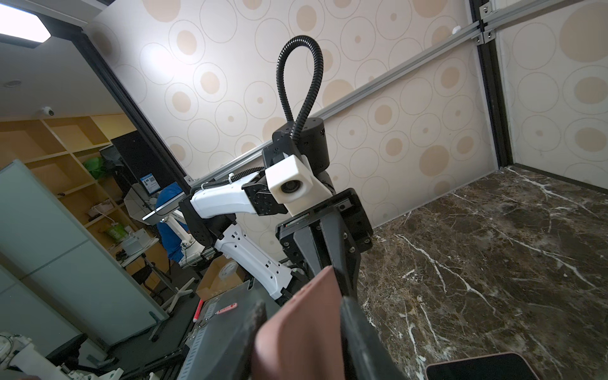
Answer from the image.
what depth is the point at (235, 159) at
Reply in plain English.
Approximately 28.4 inches.
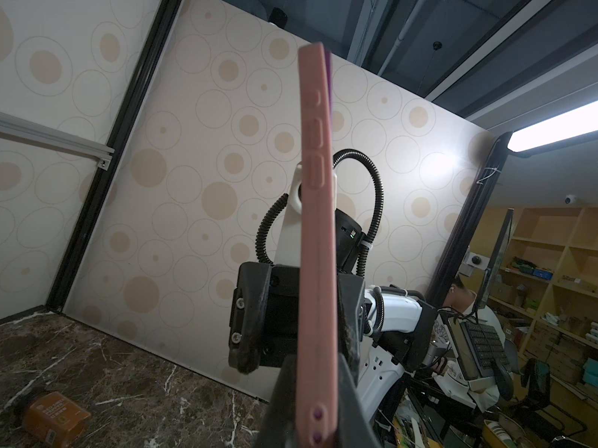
what depth is the point at (102, 383) at
Reply in plain English.
Approximately 22.5 inches.
